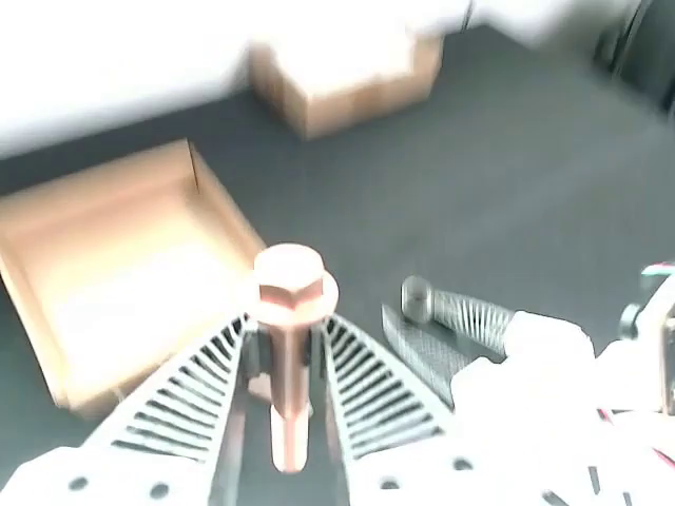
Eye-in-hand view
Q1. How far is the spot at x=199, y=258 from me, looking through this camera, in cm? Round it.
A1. about 46cm

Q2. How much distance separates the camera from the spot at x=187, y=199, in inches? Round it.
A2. about 20in

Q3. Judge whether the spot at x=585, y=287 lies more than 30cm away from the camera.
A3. yes

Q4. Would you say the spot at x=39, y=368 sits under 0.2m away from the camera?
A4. no

